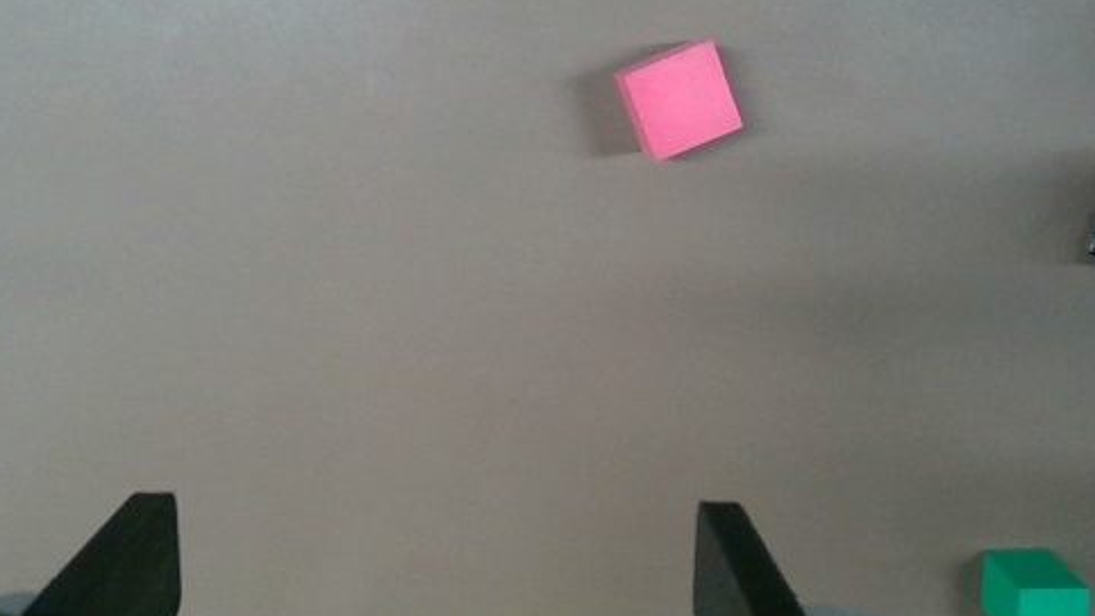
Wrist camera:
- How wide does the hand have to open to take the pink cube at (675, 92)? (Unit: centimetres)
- Somewhere near 6.4 cm.
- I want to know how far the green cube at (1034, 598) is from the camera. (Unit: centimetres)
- Its depth is about 61.3 cm.
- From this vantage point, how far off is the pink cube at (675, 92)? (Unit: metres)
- 0.557 m from the camera.
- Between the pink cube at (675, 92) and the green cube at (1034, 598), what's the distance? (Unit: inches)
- Somewhere around 17.3 in.
